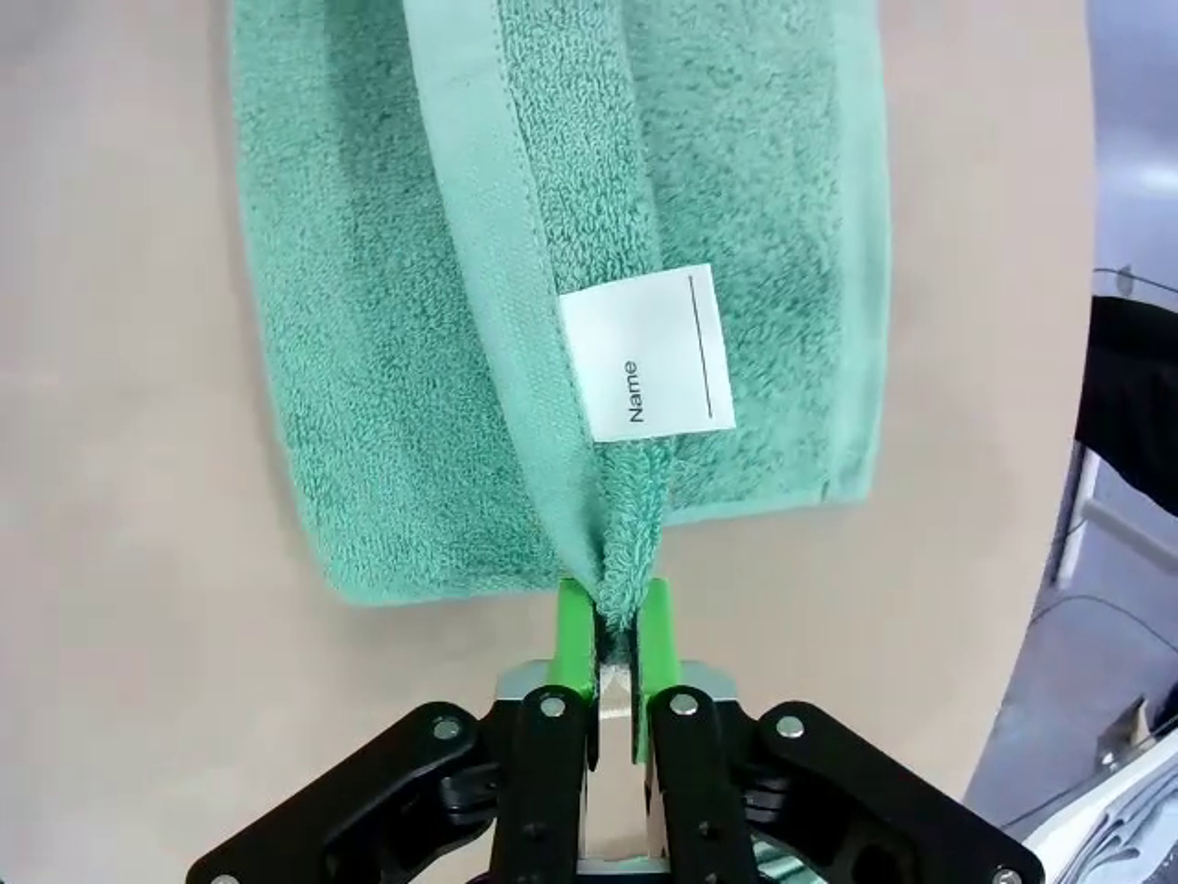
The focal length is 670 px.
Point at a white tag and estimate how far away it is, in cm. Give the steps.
Location: (645, 354)
Edges: (575, 372), (723, 344)
Apparent span = √((723 - 575)² + (372 - 344)²) = 151 px
Real span ≈ 2.9 cm
Depth = focal length · real span / apparent span = 670 · 2.9 / 151 = 12.9 cm
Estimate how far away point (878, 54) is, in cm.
16.7
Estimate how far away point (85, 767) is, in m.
0.201
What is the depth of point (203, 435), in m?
0.170
